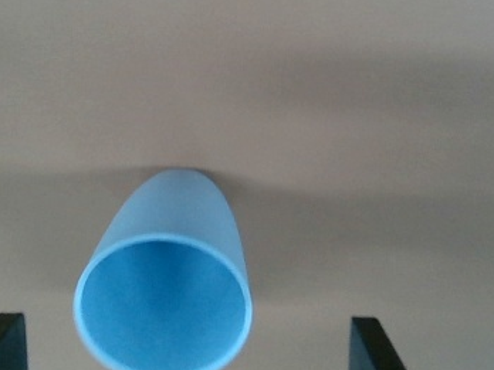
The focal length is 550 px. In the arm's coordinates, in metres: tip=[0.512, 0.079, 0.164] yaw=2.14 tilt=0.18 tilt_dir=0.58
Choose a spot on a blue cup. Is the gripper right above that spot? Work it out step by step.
Blue cup: pixel (161, 294)
Where the gripper would land: (207, 148)
Error right in the image: about -0.026 m
Error up in the image: about -0.069 m
Image right, in the arm's axes = (cos(yaw), sin(yaw)) = (cos(2.14), sin(2.14)) = (-0.539, 0.842)
Image up, in the arm's axes = (-sin(yaw), cos(yaw)) = (-0.842, -0.539)
Move = error right * image right + error up * image up = -0.026 * (-0.539, 0.842) + (-0.069) * (-0.842, -0.539) = (0.072, 0.015) m
Target = tip + move = (0.512, 0.079) + (0.072, 0.015) = (0.584, 0.094) m
Distance to move = sqrt(0.072^2 + 0.015^2) = 0.074 m
Lined up (within 0.02 m)? 0.074 >= 0.02, so no
